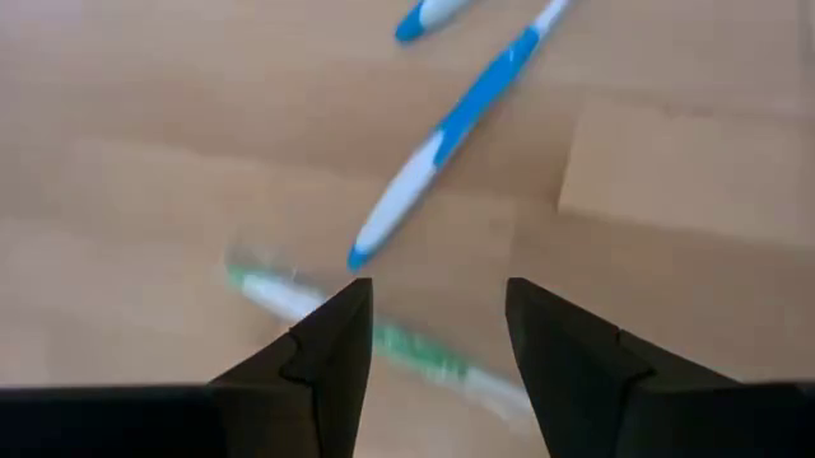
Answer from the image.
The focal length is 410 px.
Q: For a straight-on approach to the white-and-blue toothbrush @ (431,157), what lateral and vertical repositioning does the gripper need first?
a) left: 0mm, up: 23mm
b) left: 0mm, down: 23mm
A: a
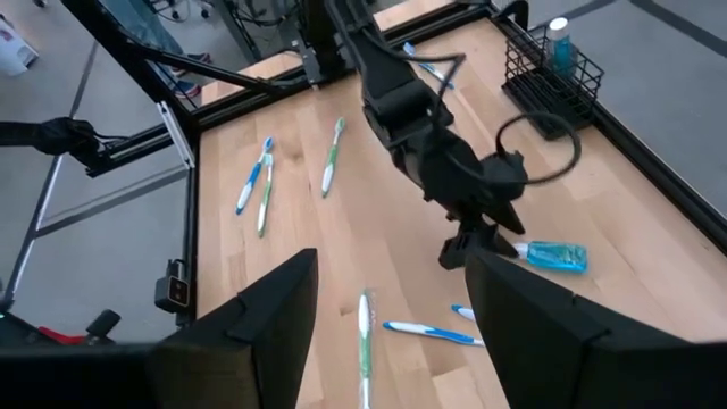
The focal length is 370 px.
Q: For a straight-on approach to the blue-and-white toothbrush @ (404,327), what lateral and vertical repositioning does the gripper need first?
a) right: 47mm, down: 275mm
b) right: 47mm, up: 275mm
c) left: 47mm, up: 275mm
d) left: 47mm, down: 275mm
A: a
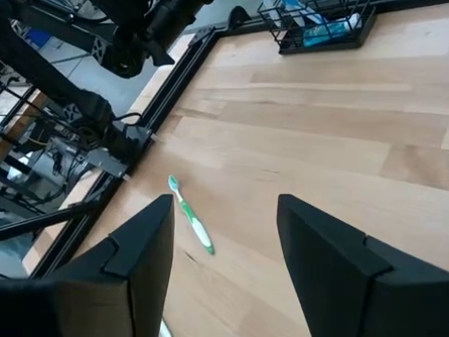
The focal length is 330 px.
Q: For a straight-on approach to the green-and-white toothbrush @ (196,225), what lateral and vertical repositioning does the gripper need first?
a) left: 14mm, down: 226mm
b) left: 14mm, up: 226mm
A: a
